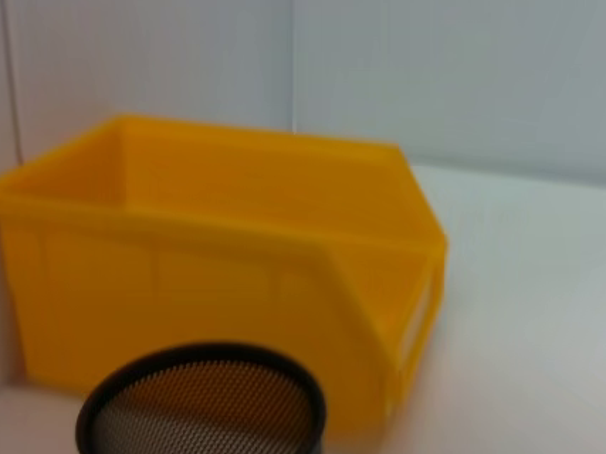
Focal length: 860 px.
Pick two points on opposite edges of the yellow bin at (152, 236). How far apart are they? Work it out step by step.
True size ≈ 23.8 cm
Opposite edges: (3, 250), (438, 304)
Apparent size = √((438 - 3)² + (304 - 250)²) = 438 px
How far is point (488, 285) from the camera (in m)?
0.593
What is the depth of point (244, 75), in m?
0.733
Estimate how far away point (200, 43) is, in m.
0.649
